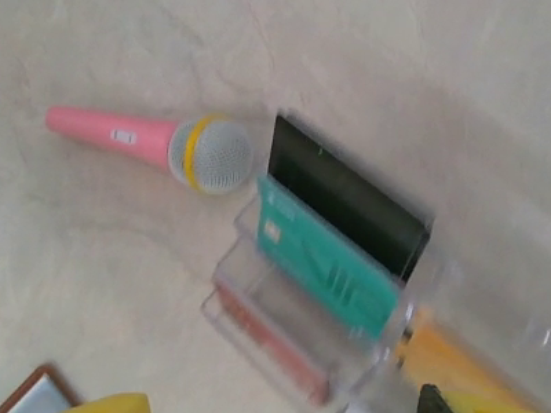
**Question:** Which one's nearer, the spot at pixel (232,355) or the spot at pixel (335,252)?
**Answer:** The spot at pixel (335,252)

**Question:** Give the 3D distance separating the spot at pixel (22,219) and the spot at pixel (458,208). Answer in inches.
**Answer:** 12.5in

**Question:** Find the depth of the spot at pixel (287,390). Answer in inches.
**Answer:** 12.5in

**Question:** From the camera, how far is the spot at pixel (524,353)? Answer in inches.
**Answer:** 11.7in

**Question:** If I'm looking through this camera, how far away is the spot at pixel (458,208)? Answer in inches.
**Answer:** 13.3in

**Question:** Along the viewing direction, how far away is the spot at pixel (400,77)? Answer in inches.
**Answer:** 15.0in

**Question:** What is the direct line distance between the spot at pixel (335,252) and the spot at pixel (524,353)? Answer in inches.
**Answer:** 5.2in

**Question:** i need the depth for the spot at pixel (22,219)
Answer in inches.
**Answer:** 16.3in

